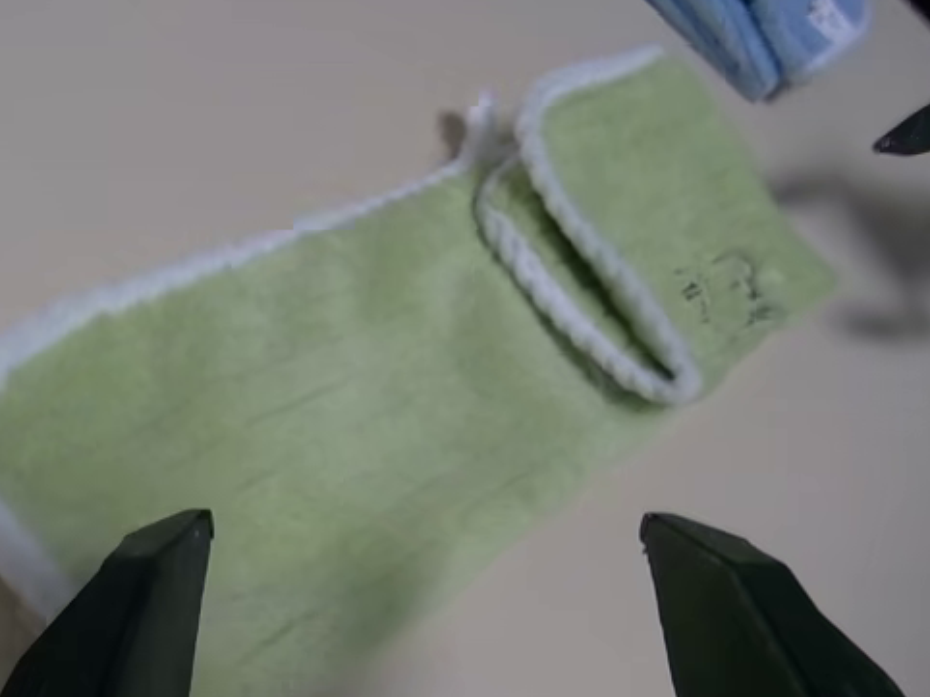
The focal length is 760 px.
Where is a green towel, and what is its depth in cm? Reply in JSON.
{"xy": [348, 383], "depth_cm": 23.0}
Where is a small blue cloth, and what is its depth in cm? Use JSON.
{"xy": [768, 35], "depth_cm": 41.1}
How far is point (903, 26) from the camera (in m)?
0.58
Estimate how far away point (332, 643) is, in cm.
19.9
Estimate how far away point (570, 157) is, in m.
0.27
